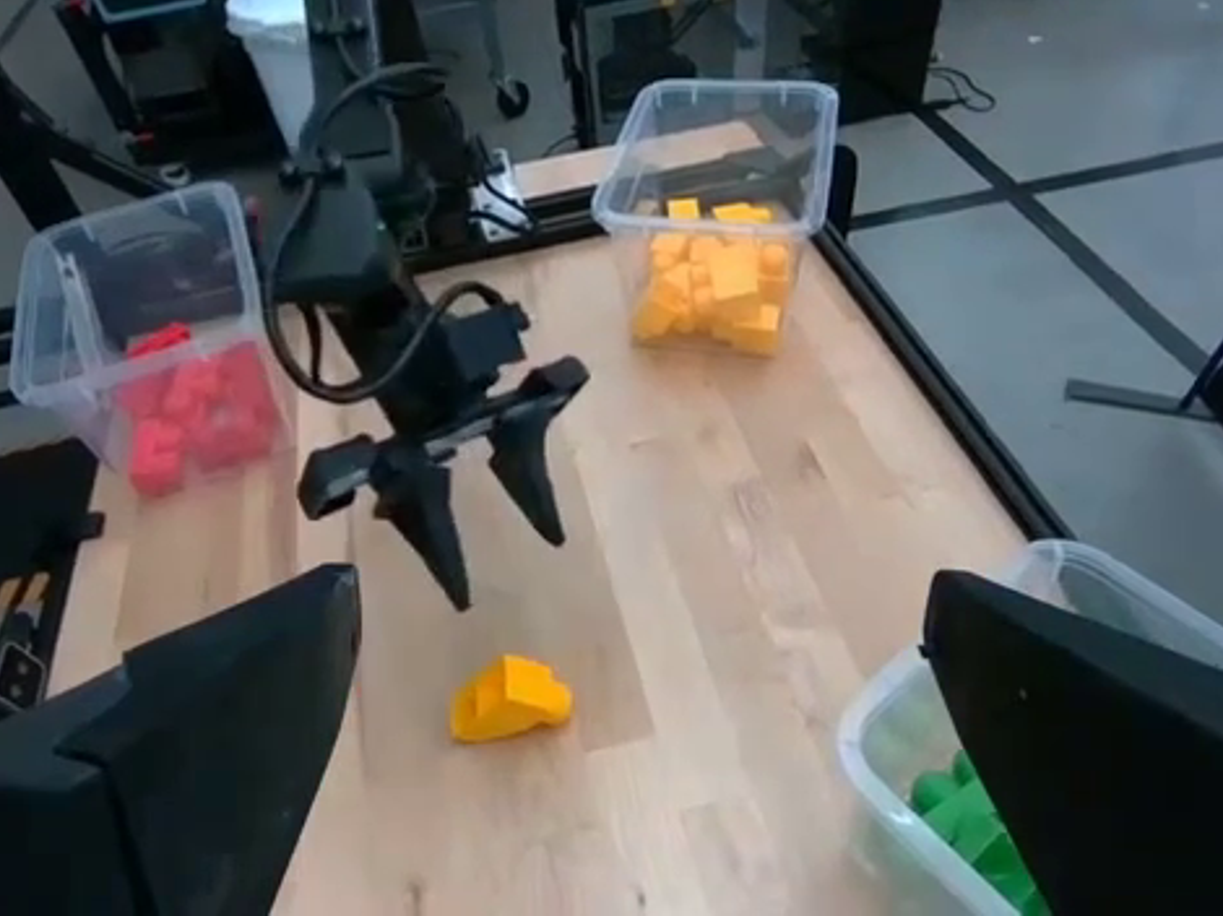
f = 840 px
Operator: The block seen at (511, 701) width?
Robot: 51 millimeters
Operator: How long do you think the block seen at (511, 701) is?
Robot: 78 millimeters
